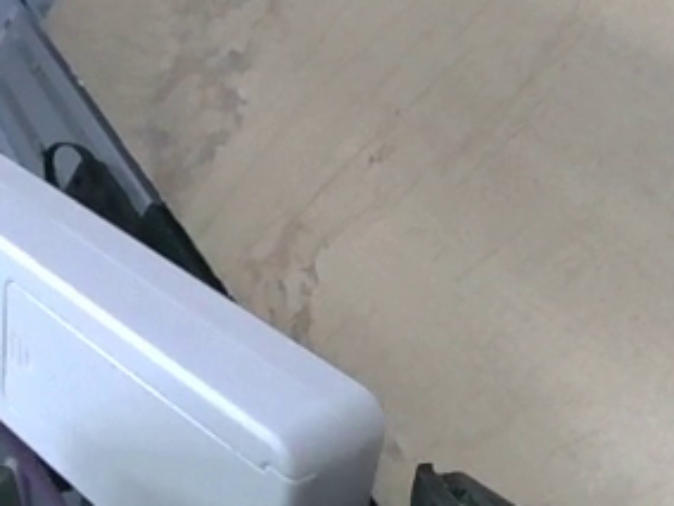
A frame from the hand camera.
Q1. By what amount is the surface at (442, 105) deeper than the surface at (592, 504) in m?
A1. Approximately 0.084 meters.

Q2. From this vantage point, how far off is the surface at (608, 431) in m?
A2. I'd say 0.311 meters.

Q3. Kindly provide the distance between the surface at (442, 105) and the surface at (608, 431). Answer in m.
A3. About 0.140 meters.

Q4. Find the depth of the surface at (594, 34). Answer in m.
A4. 0.349 meters.

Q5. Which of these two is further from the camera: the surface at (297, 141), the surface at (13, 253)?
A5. The farther one is the surface at (297, 141).

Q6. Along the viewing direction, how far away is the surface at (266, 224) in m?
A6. Close to 0.449 meters.

